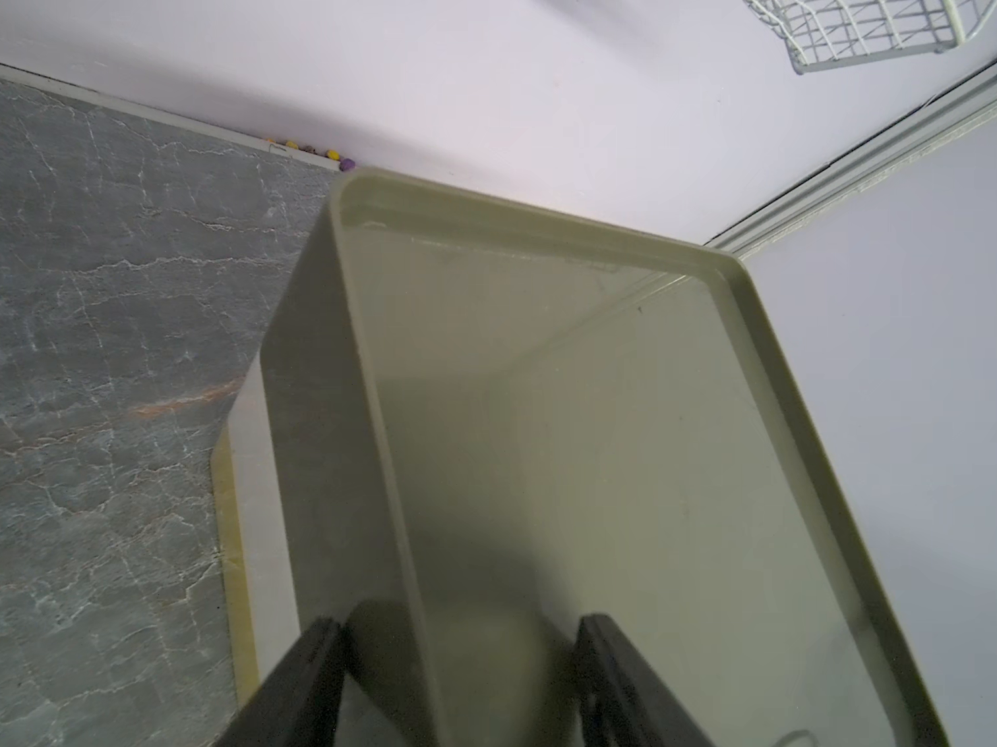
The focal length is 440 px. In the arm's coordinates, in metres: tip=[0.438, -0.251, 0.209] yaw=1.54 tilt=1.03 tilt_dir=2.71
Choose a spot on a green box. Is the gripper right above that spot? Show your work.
Green box: at (601, 444)
Going straight down, the gripper lands at: (450, 639)
Offset right in the image ≈ 0.043 m
Offset up in the image ≈ 0.045 m
Image right, in the arm's axes = (cos(yaw), sin(yaw)) = (cos(1.54), sin(1.54)) = (0.031, 1.000)
Image up, in the arm's axes = (-sin(yaw), cos(yaw)) = (-1.000, 0.031)
Move = offset right × image right + offset up × image up = 0.043 × (0.031, 1.000) + 0.045 × (-1.000, 0.031) = (-0.044, 0.044) m
Goal = tip + move = (0.438, -0.251) + (-0.044, 0.044) = (0.394, -0.207) m
Distance to move = √((-0.044)² + 0.044²) = 0.062 m
Lined up (within 0.02 m)? 0.062 ≥ 0.02, so no
